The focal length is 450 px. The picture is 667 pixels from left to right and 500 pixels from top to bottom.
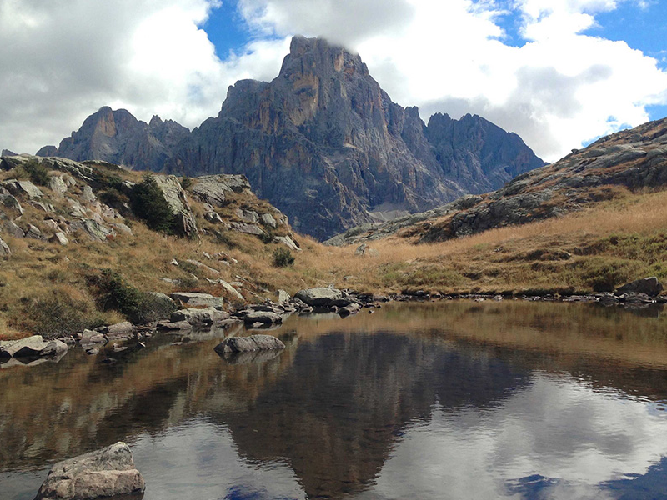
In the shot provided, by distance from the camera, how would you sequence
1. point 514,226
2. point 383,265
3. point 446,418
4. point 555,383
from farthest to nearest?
point 514,226 > point 383,265 > point 555,383 > point 446,418

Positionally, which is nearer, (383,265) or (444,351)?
(444,351)

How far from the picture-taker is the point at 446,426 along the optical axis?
1107 centimetres

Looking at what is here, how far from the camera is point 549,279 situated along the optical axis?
1648 inches

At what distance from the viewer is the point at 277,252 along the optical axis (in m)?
53.5

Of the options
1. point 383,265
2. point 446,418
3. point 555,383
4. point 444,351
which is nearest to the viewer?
point 446,418

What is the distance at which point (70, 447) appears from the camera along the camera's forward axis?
10.0 metres

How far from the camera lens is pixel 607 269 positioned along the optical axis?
3947 cm

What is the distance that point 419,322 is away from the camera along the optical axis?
94.9ft

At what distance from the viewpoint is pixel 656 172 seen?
6997 cm

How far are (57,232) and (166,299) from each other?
11.5 m

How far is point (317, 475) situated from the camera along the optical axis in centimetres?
864

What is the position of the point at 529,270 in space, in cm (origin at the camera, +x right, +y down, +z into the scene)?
(1928, 201, 4485)

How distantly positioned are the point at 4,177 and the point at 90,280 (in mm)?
23534

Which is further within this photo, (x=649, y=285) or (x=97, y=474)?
(x=649, y=285)

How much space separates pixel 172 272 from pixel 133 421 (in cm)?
2480

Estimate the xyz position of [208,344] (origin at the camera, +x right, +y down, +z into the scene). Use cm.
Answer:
(-632, 479, 2275)

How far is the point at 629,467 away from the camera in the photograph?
350 inches

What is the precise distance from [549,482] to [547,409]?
4.26 m

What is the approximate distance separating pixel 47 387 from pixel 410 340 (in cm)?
1543

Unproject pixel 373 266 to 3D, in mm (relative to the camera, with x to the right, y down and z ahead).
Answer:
(4944, 2046, 56802)

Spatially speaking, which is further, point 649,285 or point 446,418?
point 649,285

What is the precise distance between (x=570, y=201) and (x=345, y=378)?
226 feet
